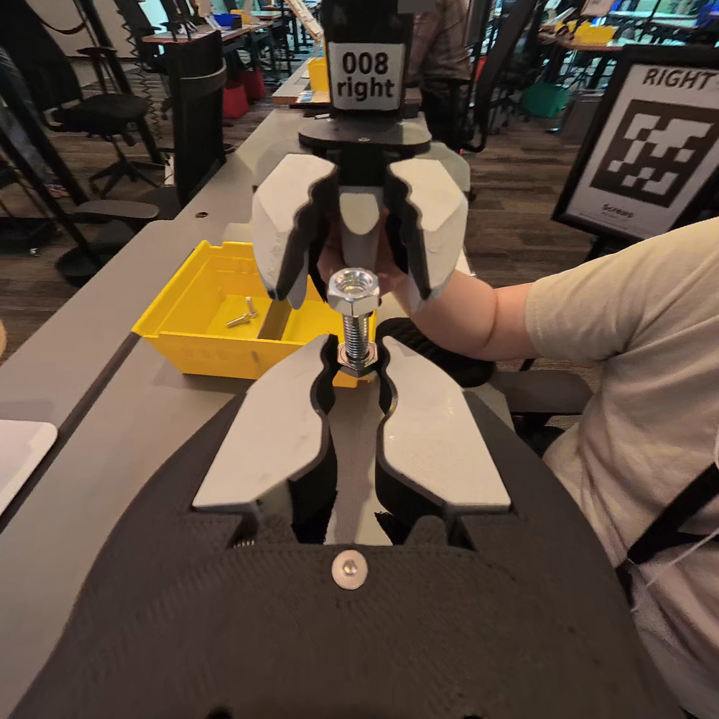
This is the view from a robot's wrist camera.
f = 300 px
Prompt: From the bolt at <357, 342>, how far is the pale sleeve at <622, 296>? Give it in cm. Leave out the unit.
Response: 32.4

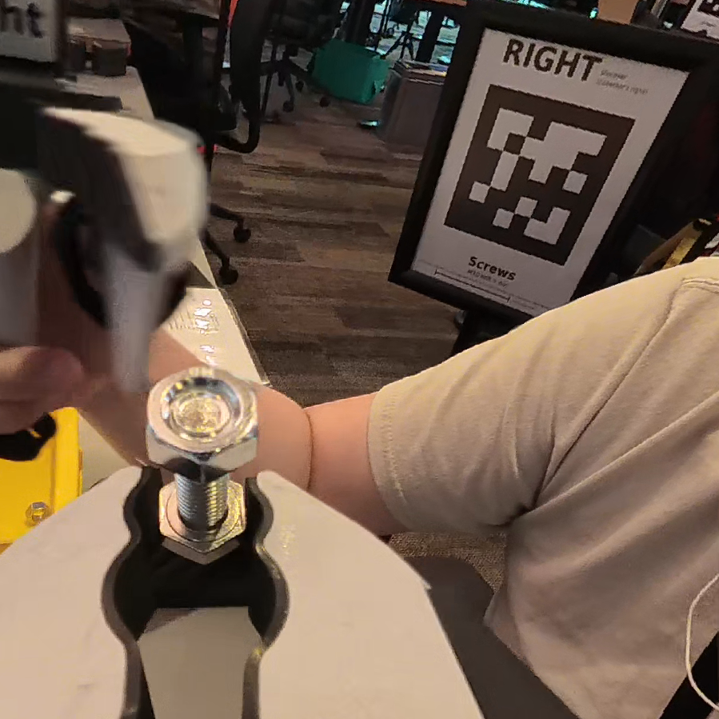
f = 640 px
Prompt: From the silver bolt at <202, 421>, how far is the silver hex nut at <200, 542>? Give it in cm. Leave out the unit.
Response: 3.3

